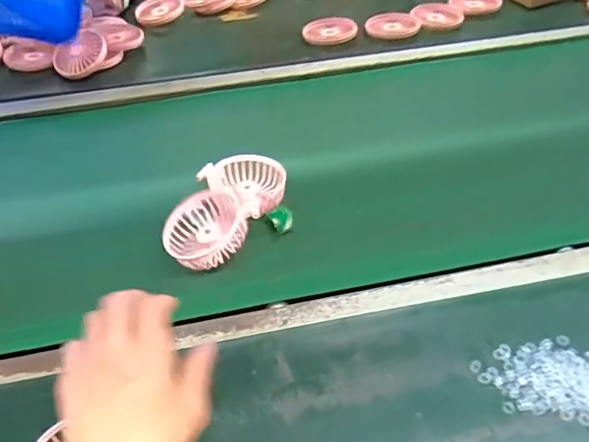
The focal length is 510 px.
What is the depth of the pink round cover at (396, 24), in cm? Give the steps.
Endpoints: (364, 27), (421, 25)
True span ≈ 9.6 cm
Span in the image = sqrt((421 - 364)^2 + (27 - 25)^2) = 57 px
Distance from the camera = focal length * true span / span in the image = 510 * 9.6 / 57 = 85.9 cm
